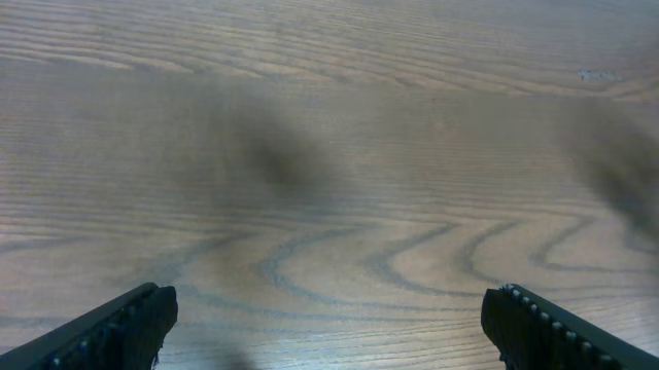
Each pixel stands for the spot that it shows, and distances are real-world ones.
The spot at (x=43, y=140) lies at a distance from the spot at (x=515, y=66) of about 0.571 m.
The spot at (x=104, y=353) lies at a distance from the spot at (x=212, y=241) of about 0.244 m.
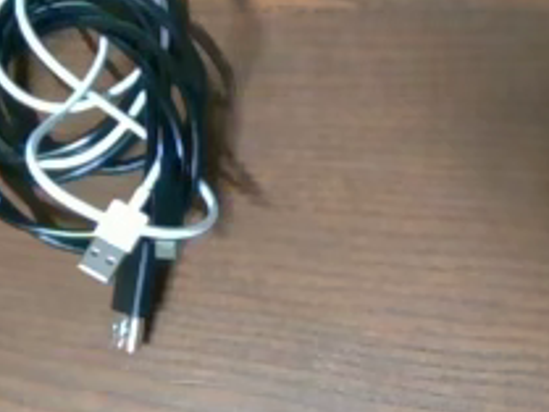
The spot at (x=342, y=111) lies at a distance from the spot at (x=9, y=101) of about 0.126 m.
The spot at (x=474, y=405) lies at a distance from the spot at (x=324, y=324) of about 0.055 m.
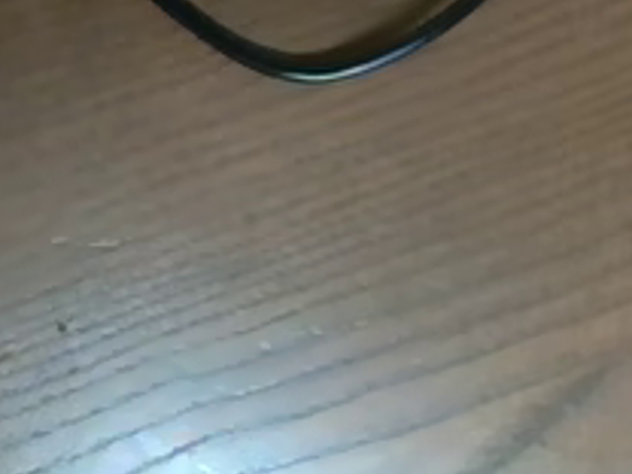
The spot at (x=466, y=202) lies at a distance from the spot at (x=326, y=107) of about 0.041 m.
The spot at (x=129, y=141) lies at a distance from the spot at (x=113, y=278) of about 0.030 m.
